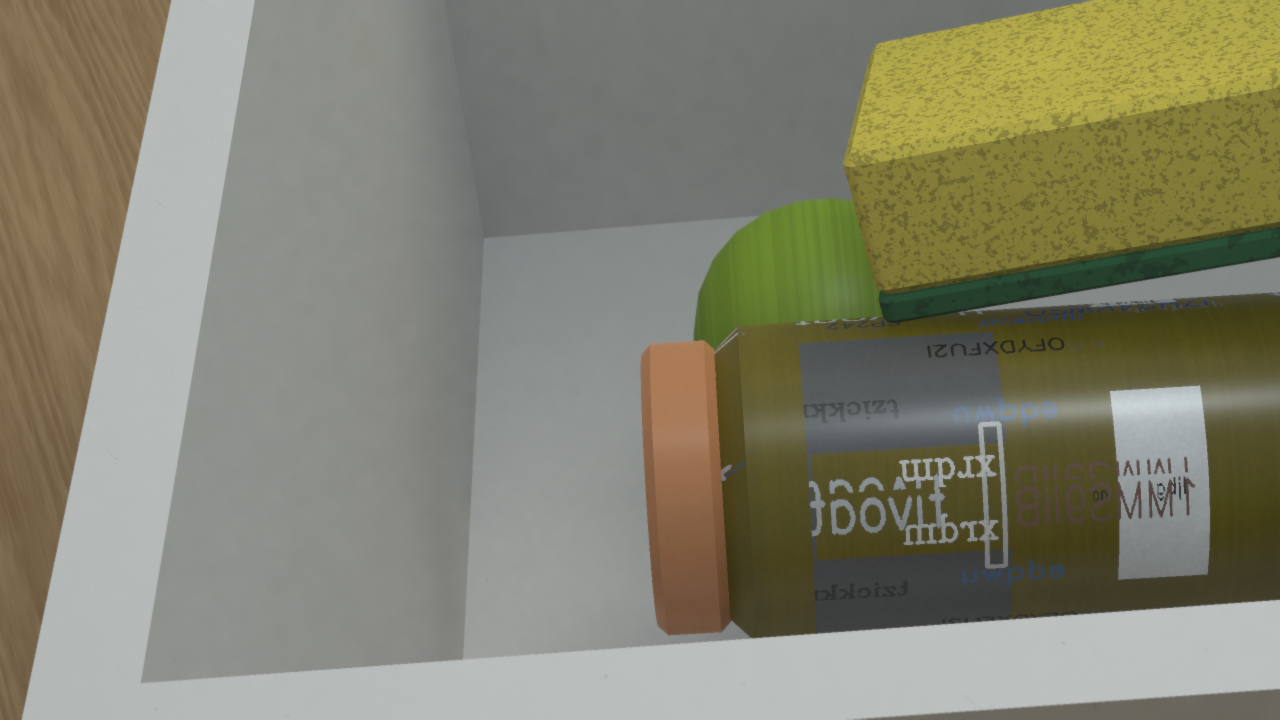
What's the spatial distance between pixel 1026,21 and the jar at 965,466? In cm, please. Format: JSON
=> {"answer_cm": 10.6}
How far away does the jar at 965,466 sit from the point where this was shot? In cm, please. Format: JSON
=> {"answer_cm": 53.8}
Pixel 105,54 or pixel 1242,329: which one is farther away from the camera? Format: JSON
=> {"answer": "pixel 105,54"}
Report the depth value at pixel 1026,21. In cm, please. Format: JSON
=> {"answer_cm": 58.7}
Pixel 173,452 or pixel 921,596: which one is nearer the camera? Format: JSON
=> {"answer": "pixel 173,452"}
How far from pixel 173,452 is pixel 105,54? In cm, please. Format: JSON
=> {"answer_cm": 48.8}
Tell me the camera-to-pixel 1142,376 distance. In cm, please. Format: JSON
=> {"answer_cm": 54.2}
